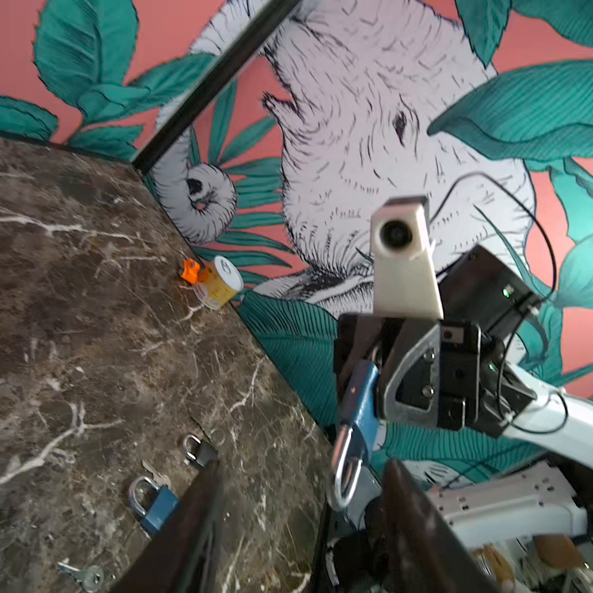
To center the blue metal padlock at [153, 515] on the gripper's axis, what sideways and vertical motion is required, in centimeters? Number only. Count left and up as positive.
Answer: [13.9, -24.1]
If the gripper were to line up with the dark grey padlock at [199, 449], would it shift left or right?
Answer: left
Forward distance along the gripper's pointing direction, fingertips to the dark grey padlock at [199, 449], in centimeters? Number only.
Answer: 22.4
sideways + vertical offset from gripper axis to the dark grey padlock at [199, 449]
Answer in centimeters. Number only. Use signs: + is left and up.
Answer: [12.1, -26.7]
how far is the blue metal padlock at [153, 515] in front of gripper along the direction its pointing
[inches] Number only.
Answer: 5.3
